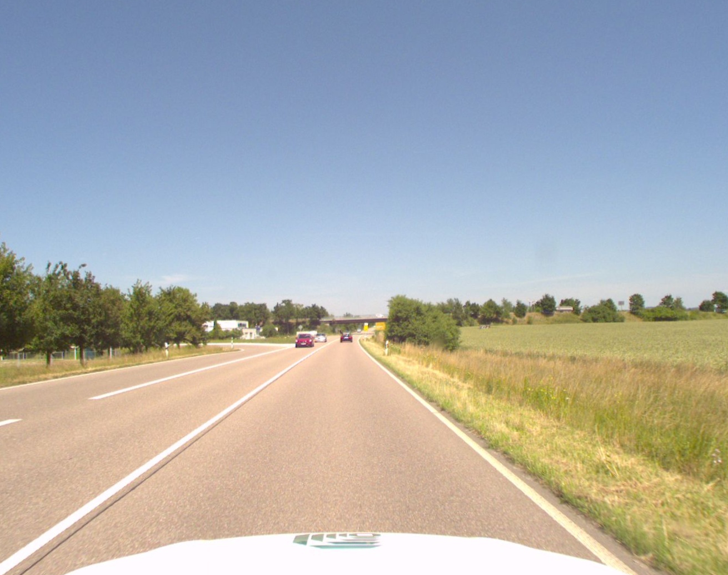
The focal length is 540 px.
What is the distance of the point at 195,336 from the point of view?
172ft

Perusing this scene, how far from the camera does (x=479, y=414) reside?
9094 millimetres

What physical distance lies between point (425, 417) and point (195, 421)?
401 centimetres

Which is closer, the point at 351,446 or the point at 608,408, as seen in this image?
the point at 351,446

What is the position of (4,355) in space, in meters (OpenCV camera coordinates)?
(-15.93, 2.97, 22.68)

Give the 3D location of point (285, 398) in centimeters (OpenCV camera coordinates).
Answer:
(-187, 257, 1235)

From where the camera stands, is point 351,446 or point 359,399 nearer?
point 351,446

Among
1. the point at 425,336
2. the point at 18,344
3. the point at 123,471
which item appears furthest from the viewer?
the point at 425,336

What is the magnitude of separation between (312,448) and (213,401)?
18.2ft

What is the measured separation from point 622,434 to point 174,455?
6.65 meters

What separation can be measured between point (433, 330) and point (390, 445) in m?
46.3

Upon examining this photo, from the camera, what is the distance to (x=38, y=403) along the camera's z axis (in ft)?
38.2

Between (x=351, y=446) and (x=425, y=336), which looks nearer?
(x=351, y=446)

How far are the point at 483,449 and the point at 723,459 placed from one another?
261 centimetres

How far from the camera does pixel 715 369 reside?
18.1 m

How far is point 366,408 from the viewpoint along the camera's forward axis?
1055cm

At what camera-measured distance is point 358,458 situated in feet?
20.5

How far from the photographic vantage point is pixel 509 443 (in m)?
6.85

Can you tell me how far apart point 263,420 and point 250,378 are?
9.26 meters

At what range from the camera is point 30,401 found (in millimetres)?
11931

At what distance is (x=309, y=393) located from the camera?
43.1 ft

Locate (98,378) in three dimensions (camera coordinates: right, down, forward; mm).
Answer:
(-9363, 3164, 18202)

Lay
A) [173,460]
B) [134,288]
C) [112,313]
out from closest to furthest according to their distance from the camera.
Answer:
[173,460]
[112,313]
[134,288]
